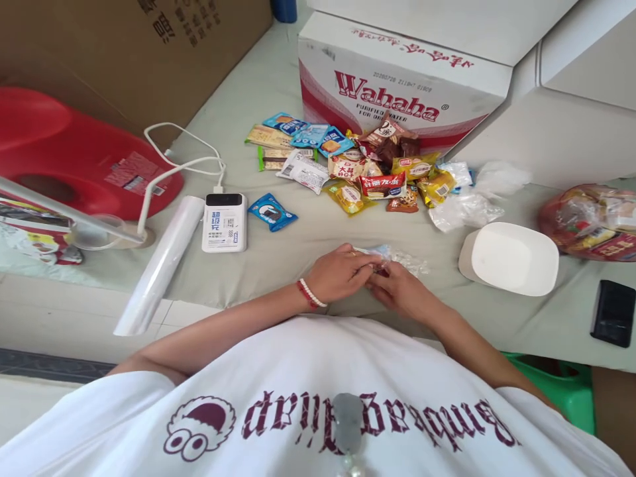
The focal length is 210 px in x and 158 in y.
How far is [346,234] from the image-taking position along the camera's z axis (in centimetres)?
43.0

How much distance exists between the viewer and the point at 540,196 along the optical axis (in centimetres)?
45.1

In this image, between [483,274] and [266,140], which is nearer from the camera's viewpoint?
[483,274]

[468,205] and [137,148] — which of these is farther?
[468,205]

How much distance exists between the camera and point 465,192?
443mm

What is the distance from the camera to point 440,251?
0.416 metres

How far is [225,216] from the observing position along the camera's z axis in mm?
407

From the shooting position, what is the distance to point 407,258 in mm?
394

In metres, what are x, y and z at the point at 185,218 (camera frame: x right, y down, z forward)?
(-0.232, -0.048, 0.408)

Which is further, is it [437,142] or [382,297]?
[437,142]

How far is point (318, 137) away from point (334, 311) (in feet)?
1.538

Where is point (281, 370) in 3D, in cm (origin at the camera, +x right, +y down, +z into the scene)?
(-3.0, 14.8, 18.3)

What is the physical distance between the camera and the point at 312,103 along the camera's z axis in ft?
1.387

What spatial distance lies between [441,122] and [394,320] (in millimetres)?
500

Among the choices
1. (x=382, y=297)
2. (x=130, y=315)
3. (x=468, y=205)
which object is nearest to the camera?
(x=382, y=297)

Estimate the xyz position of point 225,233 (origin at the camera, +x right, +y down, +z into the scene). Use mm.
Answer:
(-162, -11, 400)

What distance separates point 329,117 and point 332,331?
522mm

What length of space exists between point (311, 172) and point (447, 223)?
1.007ft

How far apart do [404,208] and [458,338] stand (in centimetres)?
31.7

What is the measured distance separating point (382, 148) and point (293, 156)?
0.574 feet

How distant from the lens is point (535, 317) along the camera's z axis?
37.0cm

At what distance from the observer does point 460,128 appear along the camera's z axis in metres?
0.361

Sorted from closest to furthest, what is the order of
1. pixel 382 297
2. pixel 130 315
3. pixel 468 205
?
pixel 382 297 → pixel 130 315 → pixel 468 205
